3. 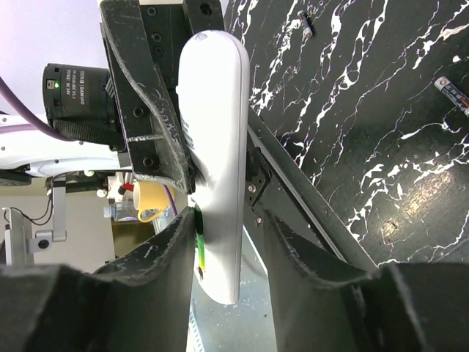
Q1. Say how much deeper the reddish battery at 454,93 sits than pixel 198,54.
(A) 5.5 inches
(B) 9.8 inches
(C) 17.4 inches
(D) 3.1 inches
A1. (A)

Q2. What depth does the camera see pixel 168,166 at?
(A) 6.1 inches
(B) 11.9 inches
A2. (A)

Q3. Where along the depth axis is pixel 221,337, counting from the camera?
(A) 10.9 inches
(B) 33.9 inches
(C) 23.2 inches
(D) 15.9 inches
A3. (C)

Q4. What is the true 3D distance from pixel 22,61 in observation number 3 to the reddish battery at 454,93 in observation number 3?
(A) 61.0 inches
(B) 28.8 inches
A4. (B)

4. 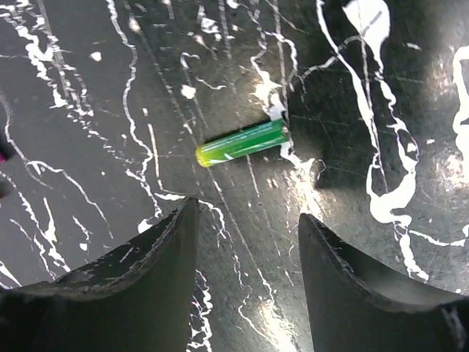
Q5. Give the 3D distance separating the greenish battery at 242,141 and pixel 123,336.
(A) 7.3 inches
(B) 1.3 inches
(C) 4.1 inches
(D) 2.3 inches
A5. (C)

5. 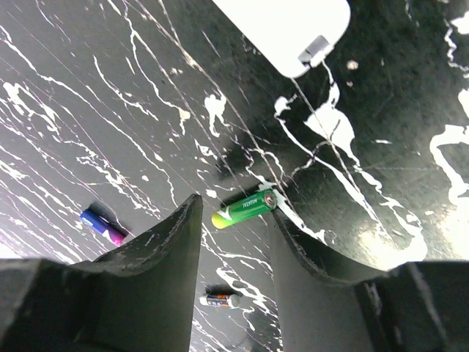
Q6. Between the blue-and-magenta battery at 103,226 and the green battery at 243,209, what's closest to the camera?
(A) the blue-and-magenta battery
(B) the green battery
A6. (B)

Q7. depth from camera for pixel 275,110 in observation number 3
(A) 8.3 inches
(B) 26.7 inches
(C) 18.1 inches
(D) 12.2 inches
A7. (C)

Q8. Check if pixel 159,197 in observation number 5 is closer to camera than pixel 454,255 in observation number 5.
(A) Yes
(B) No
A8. (B)

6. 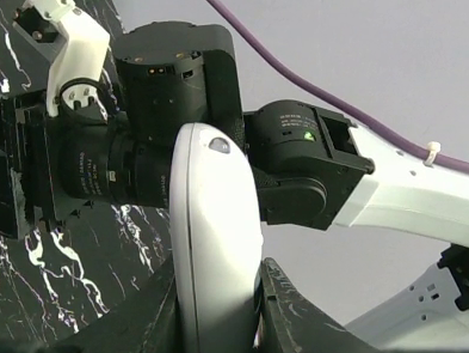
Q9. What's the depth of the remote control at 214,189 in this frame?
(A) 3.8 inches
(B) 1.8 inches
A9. (A)

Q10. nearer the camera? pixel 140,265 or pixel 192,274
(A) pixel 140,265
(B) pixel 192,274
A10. (B)

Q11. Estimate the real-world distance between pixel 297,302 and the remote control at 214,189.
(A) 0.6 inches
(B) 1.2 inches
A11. (B)

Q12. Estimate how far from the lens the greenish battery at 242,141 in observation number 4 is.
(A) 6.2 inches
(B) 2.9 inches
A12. (A)

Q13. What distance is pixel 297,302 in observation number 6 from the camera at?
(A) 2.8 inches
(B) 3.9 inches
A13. (B)

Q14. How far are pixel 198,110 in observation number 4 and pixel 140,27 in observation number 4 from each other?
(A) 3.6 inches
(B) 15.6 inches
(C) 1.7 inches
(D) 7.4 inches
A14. (C)

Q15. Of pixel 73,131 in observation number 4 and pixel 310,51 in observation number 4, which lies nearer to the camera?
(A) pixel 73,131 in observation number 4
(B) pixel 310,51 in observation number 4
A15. (B)

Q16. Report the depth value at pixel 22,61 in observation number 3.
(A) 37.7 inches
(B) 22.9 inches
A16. (B)

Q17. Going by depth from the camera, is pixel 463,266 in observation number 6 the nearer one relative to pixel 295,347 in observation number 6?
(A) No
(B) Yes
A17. (A)

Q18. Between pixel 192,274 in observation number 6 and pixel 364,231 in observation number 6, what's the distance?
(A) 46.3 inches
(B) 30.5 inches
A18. (B)

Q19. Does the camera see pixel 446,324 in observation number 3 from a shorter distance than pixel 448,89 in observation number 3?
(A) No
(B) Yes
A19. (B)

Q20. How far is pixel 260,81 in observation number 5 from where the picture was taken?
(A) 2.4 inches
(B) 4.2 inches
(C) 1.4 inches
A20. (B)

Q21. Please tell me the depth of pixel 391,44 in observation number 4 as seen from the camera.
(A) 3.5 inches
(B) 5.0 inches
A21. (B)

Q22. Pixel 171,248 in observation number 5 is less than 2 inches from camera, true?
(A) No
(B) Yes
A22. (A)

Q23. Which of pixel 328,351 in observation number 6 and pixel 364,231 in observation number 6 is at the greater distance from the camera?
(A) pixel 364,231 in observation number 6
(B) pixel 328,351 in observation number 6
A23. (A)

